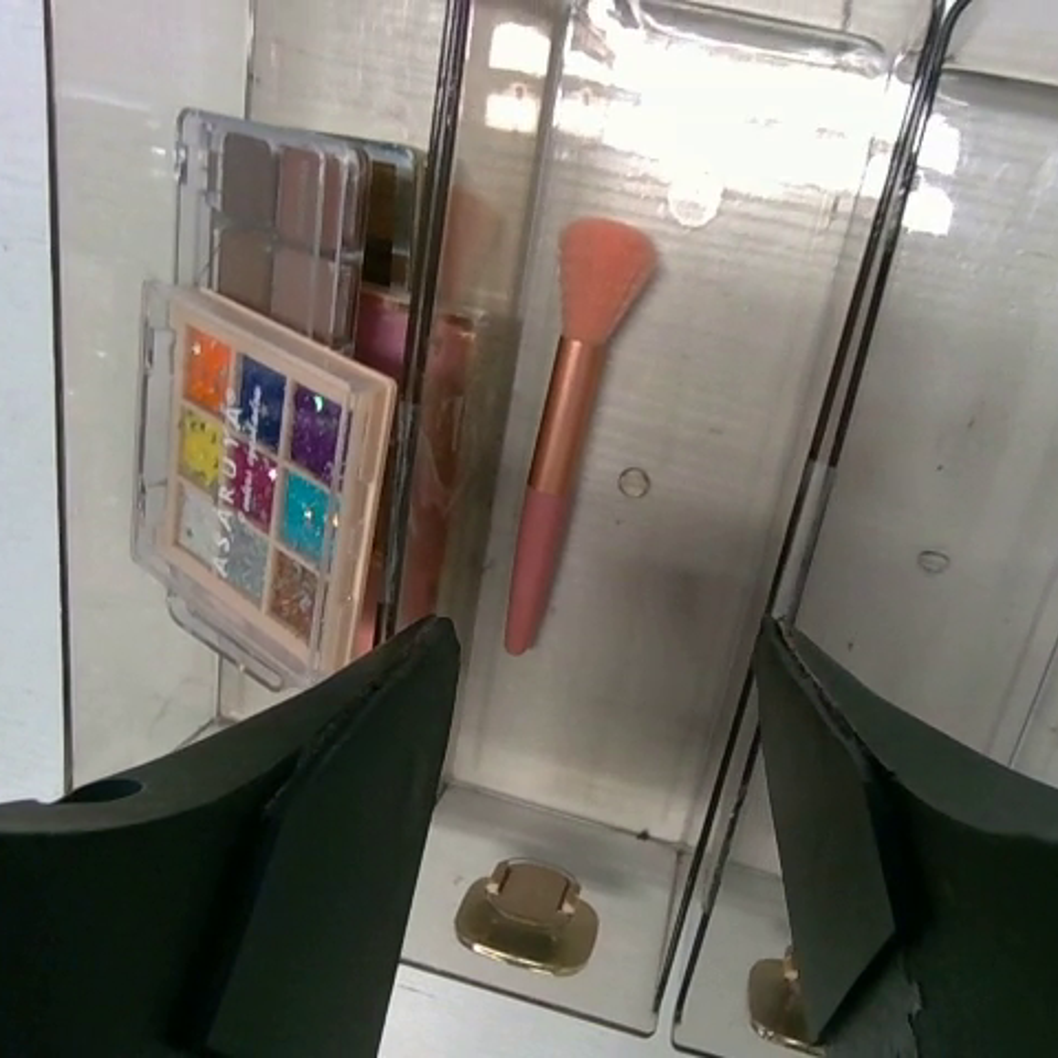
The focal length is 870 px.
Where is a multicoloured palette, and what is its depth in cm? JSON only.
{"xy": [276, 424], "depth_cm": 18.2}
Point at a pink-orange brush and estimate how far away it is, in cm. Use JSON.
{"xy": [605, 254], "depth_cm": 20.1}
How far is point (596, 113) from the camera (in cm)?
20.0
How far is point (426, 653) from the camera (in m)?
0.13
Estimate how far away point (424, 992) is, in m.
0.30
